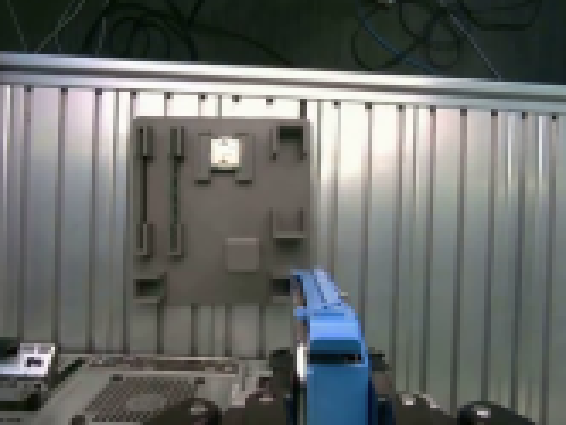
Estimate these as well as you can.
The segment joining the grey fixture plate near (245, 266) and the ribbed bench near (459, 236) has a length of 263 mm.
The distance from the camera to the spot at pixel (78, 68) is 475 mm.
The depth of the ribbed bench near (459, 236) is 490 mm.
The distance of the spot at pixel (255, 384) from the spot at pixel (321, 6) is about 1243 mm.
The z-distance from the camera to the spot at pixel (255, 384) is 434 mm.
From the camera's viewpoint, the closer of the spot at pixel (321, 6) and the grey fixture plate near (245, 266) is the grey fixture plate near (245, 266).
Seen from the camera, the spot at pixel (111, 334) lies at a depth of 473 mm.
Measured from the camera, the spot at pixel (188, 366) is 447 mm away.
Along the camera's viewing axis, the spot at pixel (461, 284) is 489 mm out.
